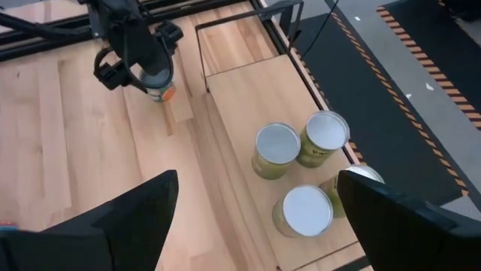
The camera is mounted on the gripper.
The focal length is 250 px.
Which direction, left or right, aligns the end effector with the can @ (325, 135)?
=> right
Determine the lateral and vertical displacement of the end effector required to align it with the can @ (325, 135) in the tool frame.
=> 0.122 m to the right and 0.074 m down
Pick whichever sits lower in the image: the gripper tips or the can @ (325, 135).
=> the gripper tips
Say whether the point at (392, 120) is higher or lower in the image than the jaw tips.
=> higher
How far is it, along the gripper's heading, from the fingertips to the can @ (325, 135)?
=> 0.263 m
